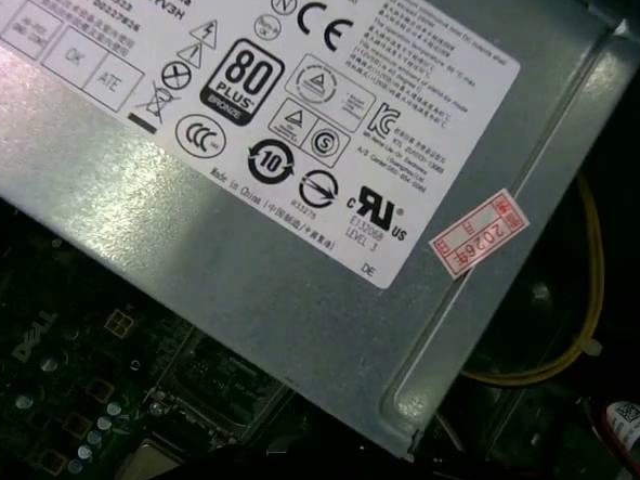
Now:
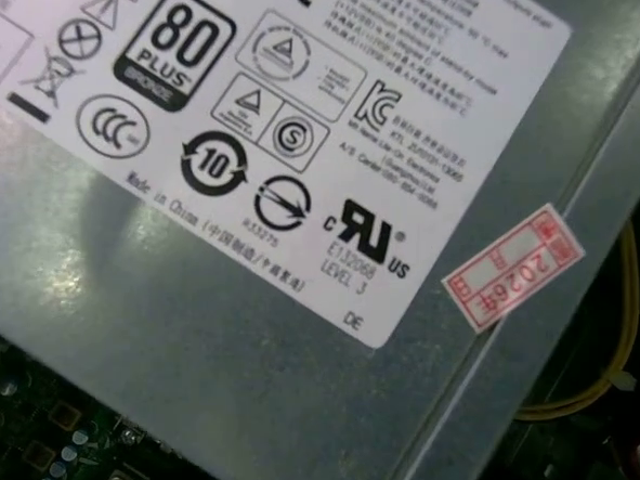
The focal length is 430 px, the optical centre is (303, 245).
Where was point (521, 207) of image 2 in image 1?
[484, 191]
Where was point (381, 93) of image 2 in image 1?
[386, 112]
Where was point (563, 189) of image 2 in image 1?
[515, 178]
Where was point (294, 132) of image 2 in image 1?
[325, 140]
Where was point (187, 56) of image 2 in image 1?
[251, 87]
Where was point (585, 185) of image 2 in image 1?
[530, 176]
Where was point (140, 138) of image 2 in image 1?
[219, 144]
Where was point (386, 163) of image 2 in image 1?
[389, 160]
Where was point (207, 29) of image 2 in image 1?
[264, 68]
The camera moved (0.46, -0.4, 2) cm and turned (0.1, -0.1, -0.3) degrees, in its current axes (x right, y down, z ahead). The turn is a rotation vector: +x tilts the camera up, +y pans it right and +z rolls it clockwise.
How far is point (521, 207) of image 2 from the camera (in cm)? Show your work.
Match in image 1: (484, 191)
Lens distortion: small
With the camera's turn undone = (484, 191) rotated by (-0.1, 0.1, 0.3) degrees = (485, 193)
Shift in x = 485 - 521 = -36 px
Pixels from centre = 485 - 303 = 182 px
Depth = (focal length * move right - pixels from centre * move ahead) / shift = (430 * 0.46 - 182 * 2) / (-36) = (197.8 - 364) / (-36) = -166.2 / (-36) = 4.6 cm
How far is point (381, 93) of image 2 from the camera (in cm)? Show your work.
Match in image 1: (386, 112)
Lens distortion: small
With the camera's turn undone = (386, 112) rotated by (-0.1, 0.1, 0.3) degrees = (387, 113)
Shift in y = 113 - 93 = 20 px
Pixels from centre = 113 - 245 = -132 px
Depth = (focal length * move down - pixels from centre * move ahead) / shift = (430 * (-0.4) - (-132) * 2) / 20 = (-172 - (-264)) / 20 = 92 / 20 = 4.6 cm
